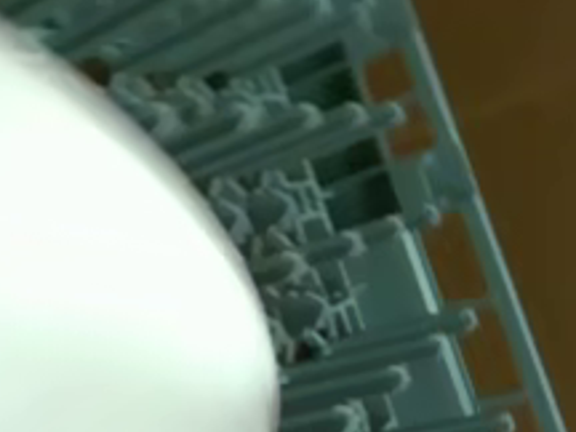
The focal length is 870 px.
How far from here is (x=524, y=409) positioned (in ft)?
1.553

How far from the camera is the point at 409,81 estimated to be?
1.592 feet

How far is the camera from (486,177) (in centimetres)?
59.5

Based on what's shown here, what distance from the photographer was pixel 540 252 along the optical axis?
0.584m

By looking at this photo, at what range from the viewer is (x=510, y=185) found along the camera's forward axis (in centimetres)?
58.9

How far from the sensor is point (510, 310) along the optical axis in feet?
1.543

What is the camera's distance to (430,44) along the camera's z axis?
0.606 metres
